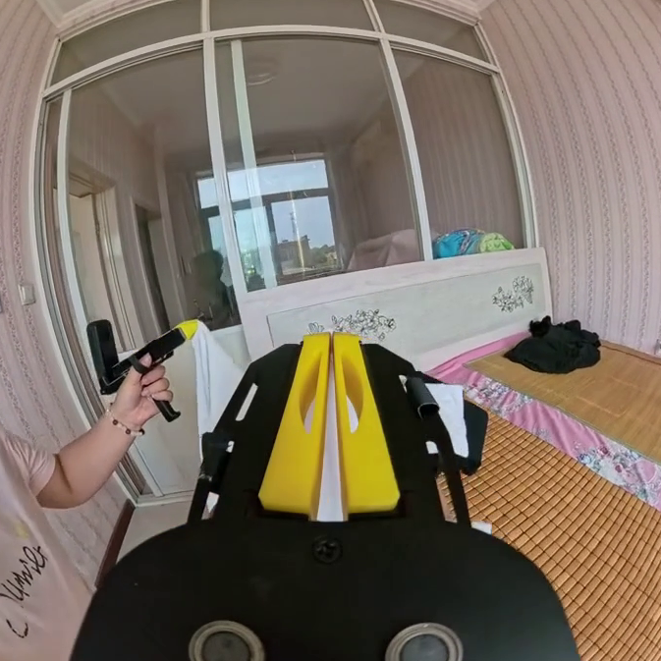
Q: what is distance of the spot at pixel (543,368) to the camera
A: About 114.0 centimetres
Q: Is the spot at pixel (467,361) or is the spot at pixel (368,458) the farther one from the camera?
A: The spot at pixel (467,361)
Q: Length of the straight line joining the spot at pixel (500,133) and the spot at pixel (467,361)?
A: About 170.4 centimetres
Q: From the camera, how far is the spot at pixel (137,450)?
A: About 129.2 centimetres
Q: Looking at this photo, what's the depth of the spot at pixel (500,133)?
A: About 149.3 centimetres
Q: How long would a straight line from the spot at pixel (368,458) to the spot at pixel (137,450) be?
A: About 180.3 centimetres
